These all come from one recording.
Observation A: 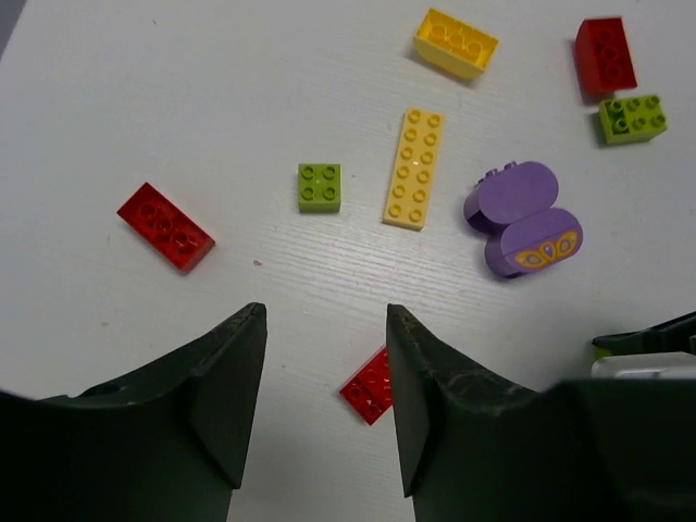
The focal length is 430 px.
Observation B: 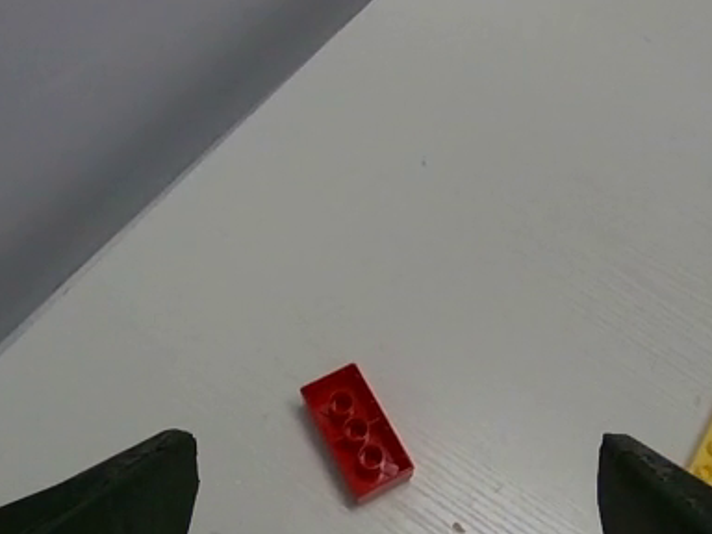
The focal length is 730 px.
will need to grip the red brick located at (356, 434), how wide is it about 3 centimeters
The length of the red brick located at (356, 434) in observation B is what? about 6 centimeters
